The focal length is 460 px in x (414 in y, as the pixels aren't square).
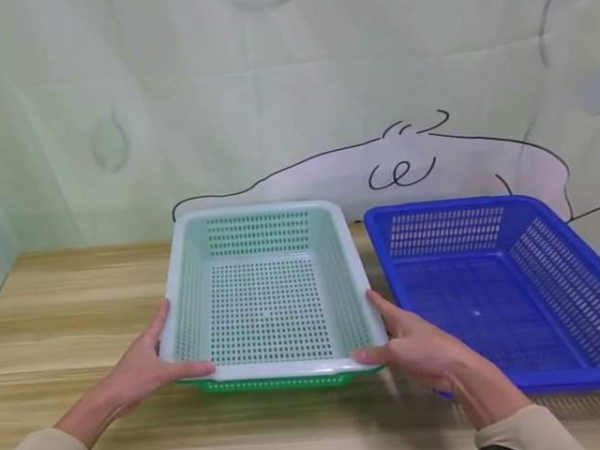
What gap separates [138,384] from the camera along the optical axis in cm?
45.1

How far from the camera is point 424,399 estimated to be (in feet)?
1.995

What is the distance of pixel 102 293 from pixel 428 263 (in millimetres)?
550

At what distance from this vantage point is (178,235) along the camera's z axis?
0.696m

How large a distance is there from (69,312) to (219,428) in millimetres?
335

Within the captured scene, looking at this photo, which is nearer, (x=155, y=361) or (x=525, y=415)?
(x=525, y=415)

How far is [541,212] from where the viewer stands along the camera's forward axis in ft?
2.499

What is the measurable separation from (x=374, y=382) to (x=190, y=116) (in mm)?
500

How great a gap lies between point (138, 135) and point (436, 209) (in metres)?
0.486

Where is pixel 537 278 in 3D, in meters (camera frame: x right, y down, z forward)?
(0.342, 0.090, 0.756)

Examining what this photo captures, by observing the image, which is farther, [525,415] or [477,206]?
[477,206]

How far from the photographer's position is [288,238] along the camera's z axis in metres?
0.782

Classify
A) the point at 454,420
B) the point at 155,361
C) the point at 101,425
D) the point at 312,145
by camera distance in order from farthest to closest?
1. the point at 312,145
2. the point at 454,420
3. the point at 155,361
4. the point at 101,425

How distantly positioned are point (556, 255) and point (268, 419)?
480 mm

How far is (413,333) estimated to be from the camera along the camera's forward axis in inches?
19.40

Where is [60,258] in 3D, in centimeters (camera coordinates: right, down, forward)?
(-44.7, 6.8, 79.2)

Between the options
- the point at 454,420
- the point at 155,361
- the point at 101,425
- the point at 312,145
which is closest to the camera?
the point at 101,425

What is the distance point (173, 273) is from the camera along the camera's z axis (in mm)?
627

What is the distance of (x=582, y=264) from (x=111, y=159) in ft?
2.301

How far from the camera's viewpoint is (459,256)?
823mm

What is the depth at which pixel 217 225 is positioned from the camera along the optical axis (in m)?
0.752

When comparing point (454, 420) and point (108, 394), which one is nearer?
point (108, 394)

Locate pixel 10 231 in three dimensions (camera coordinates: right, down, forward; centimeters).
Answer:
(-53.0, 1.0, 76.3)
